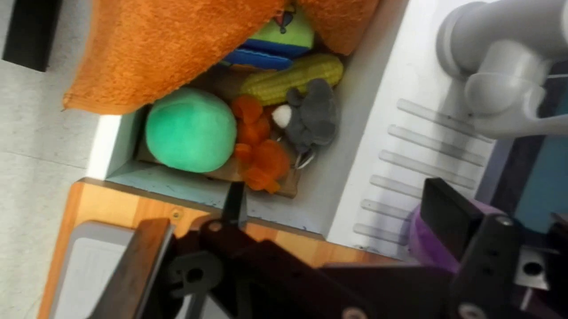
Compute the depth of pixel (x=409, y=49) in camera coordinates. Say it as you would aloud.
Nineteen centimetres
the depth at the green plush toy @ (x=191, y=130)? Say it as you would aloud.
Twenty-three centimetres
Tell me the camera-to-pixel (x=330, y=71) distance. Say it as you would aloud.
Twenty-five centimetres
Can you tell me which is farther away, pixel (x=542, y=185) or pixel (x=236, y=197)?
Pixel (x=542, y=185)
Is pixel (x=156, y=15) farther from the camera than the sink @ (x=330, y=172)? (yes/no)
No
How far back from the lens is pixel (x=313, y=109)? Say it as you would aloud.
Twenty-three centimetres
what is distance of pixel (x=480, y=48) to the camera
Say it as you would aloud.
Seventeen centimetres
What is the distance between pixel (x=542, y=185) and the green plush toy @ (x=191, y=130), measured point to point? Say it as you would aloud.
Twenty-one centimetres
